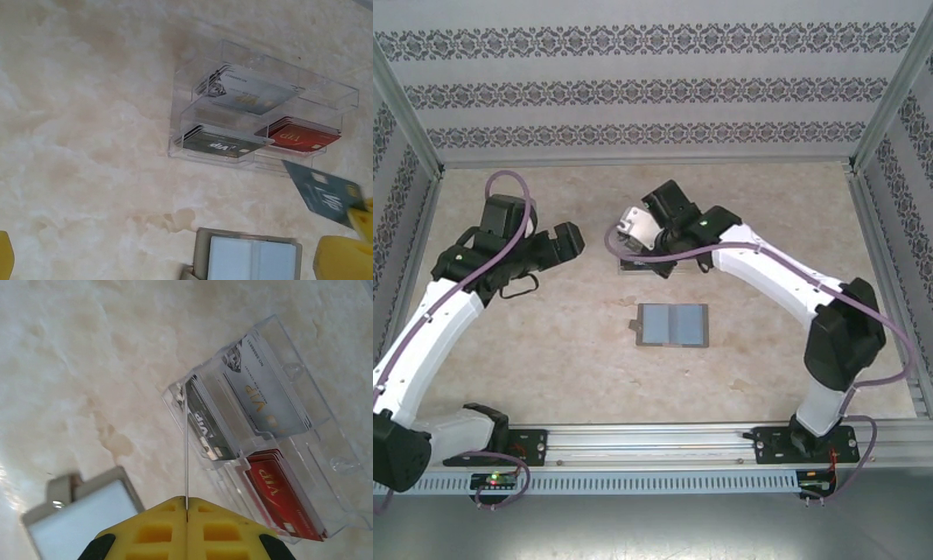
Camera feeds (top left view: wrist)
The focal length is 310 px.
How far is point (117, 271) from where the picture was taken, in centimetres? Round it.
30 cm
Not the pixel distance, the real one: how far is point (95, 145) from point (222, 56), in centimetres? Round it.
21 cm
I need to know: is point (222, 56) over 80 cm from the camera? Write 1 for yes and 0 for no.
0
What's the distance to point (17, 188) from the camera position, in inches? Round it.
11 in
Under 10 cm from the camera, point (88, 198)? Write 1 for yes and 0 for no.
0
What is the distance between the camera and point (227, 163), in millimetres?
388 mm
